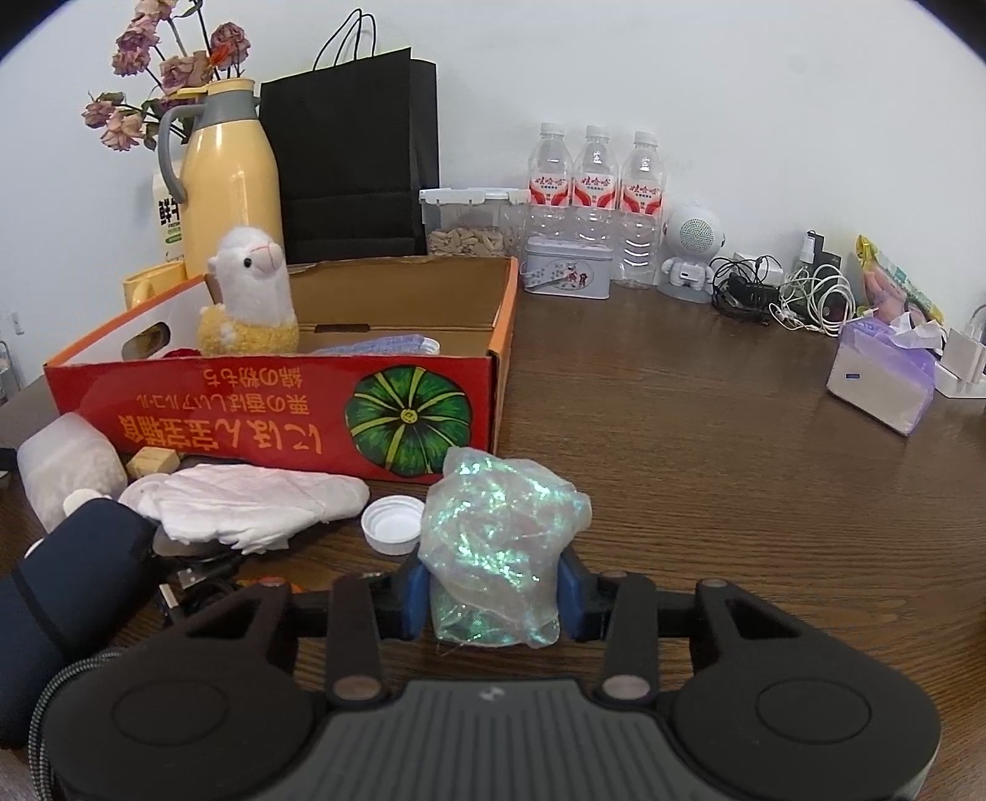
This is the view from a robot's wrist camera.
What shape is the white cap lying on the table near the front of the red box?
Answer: The white cap is round.
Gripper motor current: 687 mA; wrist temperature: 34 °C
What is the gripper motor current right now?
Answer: 687 mA
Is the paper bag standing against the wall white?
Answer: No, it's black.
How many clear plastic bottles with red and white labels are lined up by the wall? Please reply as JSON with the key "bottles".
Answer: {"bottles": 3}
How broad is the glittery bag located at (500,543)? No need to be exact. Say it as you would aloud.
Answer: Four centimetres
